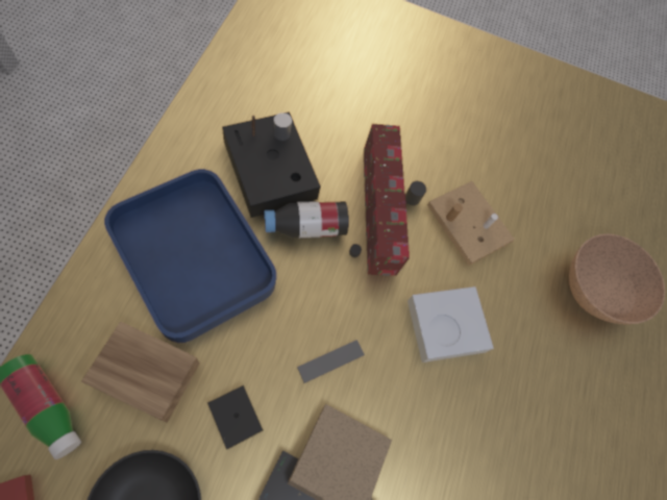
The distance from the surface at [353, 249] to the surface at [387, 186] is 4 inches.
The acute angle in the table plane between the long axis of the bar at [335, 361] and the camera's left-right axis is 26°.
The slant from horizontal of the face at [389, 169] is 0°.
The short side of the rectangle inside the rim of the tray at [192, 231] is 6 inches.
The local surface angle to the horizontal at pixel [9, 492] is 0°.
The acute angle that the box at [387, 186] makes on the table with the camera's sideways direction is 90°.
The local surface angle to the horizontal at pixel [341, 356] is 0°.
